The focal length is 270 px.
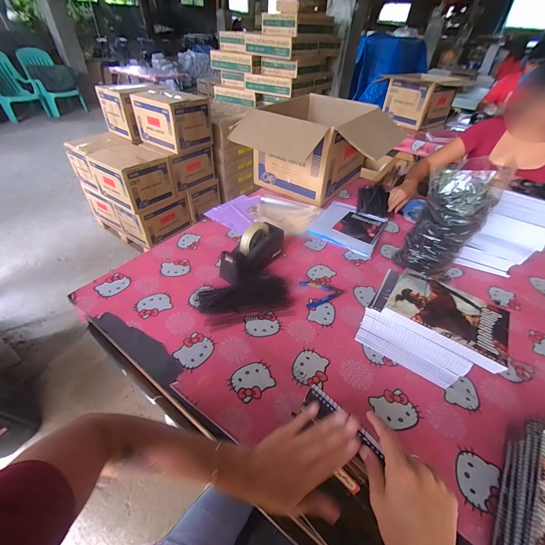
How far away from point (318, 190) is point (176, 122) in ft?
4.577

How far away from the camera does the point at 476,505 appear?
0.416 m

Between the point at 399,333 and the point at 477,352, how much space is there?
0.126m

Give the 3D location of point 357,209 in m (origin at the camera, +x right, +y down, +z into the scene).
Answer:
(0.343, -0.255, 1.074)

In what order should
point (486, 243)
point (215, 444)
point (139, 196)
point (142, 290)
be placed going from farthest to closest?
point (139, 196), point (486, 243), point (142, 290), point (215, 444)

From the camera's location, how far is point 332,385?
0.544 m

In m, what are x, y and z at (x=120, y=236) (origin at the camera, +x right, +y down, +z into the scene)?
(-1.368, -0.323, 2.392)

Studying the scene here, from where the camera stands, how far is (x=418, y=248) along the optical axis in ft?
2.428

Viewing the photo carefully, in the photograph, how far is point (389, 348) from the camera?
1.903 ft

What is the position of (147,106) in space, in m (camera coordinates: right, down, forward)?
(-0.923, -1.233, 1.975)

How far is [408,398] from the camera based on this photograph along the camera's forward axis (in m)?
0.531

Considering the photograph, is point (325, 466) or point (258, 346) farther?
point (258, 346)

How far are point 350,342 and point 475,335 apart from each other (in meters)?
0.238

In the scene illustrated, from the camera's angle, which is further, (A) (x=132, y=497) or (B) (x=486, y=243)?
(A) (x=132, y=497)

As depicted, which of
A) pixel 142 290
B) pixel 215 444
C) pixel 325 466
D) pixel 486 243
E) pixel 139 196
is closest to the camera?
pixel 325 466

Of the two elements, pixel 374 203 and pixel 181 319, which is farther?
pixel 374 203

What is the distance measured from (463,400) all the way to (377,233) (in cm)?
56.8

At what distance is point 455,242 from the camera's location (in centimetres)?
67.1

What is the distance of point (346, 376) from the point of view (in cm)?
55.9

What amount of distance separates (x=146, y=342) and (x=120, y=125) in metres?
2.389

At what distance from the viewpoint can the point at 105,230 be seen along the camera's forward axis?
2478mm

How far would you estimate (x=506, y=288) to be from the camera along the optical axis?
790 millimetres

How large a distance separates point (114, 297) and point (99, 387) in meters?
1.129
